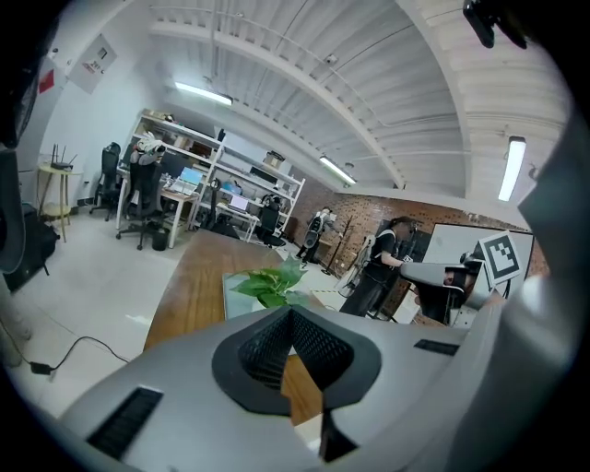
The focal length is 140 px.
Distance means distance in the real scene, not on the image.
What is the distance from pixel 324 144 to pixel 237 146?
383.5 cm

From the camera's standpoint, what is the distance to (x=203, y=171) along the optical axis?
7.653ft

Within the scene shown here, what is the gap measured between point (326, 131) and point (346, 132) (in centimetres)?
41.9

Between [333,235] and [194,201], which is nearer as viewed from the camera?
[194,201]

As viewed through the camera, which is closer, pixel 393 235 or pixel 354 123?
pixel 393 235

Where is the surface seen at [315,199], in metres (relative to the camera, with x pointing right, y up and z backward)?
(0.969, 1.417, -5.724)

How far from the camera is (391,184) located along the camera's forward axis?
10.135 ft

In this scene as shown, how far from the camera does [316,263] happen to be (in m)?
4.27

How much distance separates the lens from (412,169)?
216.8cm

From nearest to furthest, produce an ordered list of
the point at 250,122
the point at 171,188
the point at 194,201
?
the point at 171,188 < the point at 194,201 < the point at 250,122

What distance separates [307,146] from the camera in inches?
126.11

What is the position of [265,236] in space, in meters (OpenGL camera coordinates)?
(-0.524, -0.066, -2.691)

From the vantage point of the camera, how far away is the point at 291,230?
6389 mm

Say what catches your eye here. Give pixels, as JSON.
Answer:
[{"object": "plant", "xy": [271, 281]}]

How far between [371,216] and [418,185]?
137.8 centimetres

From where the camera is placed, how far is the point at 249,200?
2.70 m

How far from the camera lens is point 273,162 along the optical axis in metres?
2.83

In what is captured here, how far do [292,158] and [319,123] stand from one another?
1339 millimetres
